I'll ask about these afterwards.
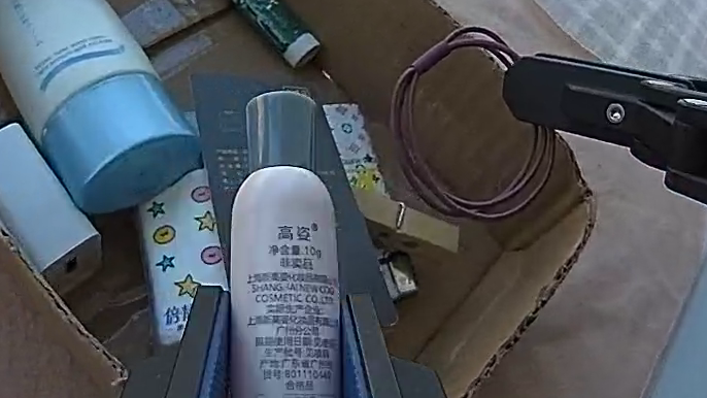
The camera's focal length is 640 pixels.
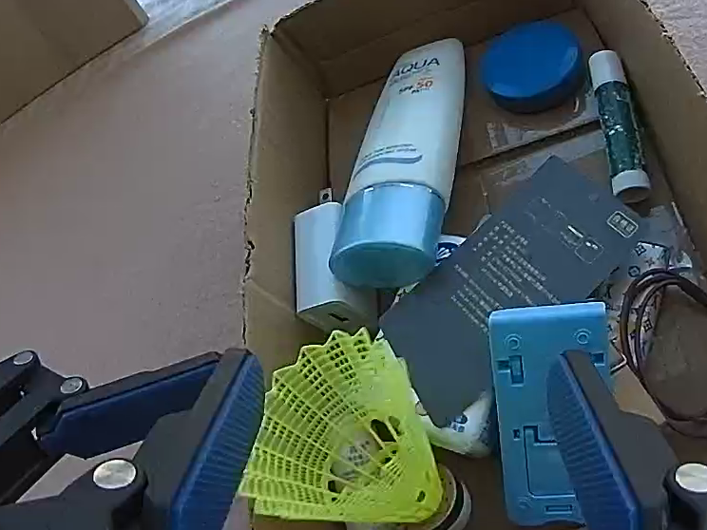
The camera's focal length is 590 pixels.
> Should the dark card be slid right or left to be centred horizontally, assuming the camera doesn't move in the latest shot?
left
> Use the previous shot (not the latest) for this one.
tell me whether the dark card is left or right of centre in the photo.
left
